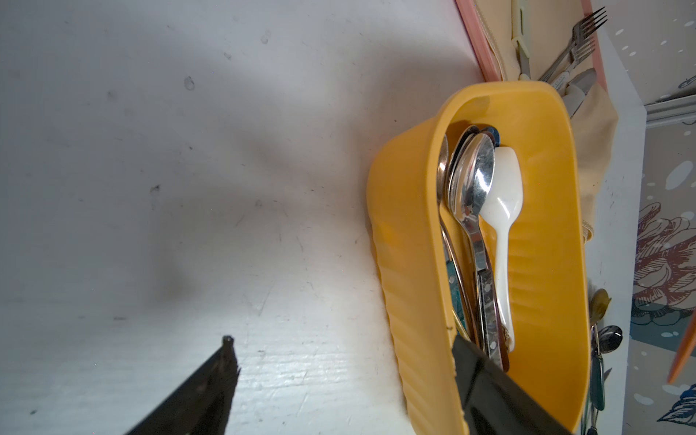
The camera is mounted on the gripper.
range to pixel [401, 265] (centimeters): 13.6
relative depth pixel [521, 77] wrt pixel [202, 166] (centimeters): 13.6
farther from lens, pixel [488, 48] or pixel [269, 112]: pixel [488, 48]
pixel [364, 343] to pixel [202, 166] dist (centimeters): 14.2
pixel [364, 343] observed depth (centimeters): 17.0
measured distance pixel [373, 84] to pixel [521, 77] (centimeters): 19.0
